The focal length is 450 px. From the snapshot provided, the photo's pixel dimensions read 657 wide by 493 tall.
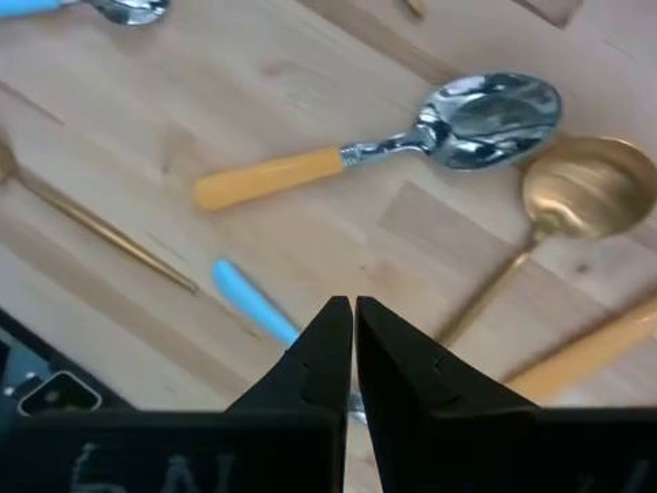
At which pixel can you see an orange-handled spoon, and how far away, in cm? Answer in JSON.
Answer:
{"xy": [403, 137], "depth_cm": 21.3}

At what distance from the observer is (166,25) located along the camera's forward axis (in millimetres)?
231

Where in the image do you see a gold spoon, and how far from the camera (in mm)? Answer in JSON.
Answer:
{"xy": [581, 192], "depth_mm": 190}

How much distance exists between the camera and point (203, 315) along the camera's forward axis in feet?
0.974

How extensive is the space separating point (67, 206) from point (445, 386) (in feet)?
1.011

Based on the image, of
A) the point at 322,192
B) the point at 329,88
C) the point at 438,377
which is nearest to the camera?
the point at 438,377

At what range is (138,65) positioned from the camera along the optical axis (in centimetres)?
24.4

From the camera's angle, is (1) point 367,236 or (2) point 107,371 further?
(2) point 107,371

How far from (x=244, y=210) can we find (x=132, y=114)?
87mm

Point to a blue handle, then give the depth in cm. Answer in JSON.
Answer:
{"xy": [252, 301], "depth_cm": 27.3}

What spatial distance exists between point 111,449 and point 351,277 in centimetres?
22.1

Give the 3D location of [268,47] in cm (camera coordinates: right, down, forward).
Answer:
(-3.0, -9.9, 21.9)

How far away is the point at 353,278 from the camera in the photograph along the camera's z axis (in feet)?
0.827

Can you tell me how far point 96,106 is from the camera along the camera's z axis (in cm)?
26.3

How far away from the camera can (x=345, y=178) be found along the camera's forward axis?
0.763 feet

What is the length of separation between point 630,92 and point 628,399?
0.151m

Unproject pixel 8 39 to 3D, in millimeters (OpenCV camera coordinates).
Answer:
(-197, -128, 265)

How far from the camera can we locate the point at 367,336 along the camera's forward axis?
8.9 centimetres

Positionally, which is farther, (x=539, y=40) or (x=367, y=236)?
(x=367, y=236)

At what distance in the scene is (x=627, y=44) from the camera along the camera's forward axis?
177 millimetres
